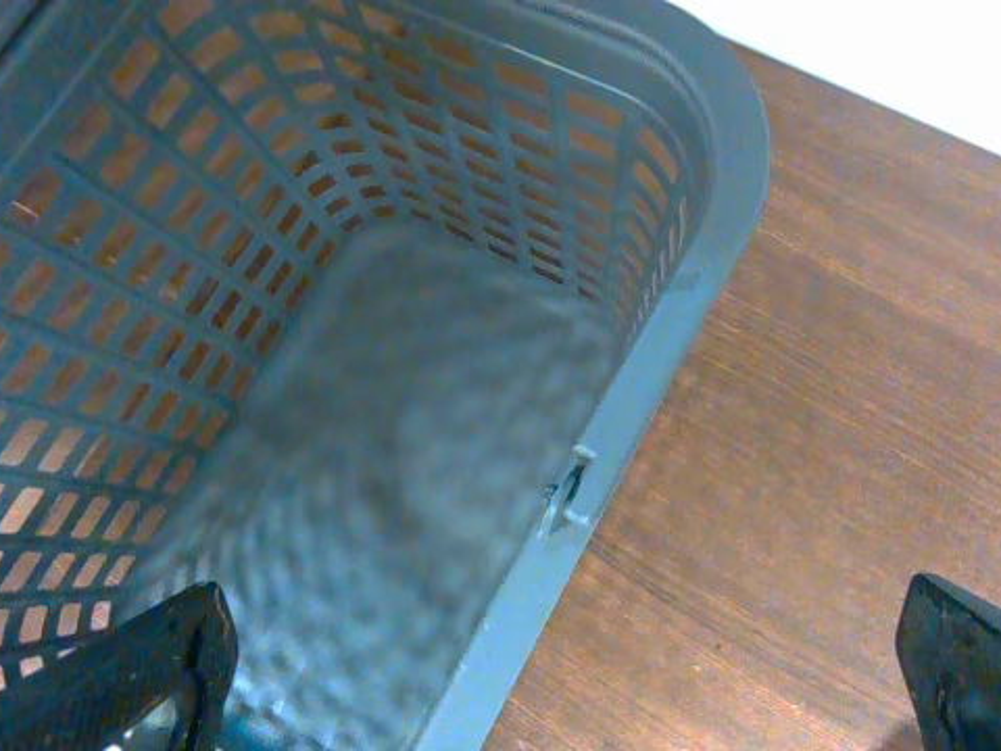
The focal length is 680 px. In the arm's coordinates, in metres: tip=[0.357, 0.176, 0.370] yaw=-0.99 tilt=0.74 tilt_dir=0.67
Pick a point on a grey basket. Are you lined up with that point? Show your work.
Grey basket: pixel (326, 238)
Where the gripper would land, going straight down: (613, 580)
Gap right in the image: about -0.201 m
Gap up in the image: about 0.231 m
Image right, in the arm's axes = (cos(yaw), sin(yaw)) = (cos(-0.99), sin(-0.99)) = (0.549, -0.836)
Image up, in the arm's axes = (-sin(yaw), cos(yaw)) = (0.836, 0.549)
Move = gap right * image right + gap up * image up = -0.201 * (0.549, -0.836) + 0.231 * (0.836, 0.549) = (0.083, 0.295) m
Target = tip + move = (0.357, 0.176) + (0.083, 0.295) = (0.440, 0.471) m
Length of the move = sqrt(0.083^2 + 0.295^2) = 0.306 m
Lined up (within 0.02 m)? 0.306 >= 0.02, so no
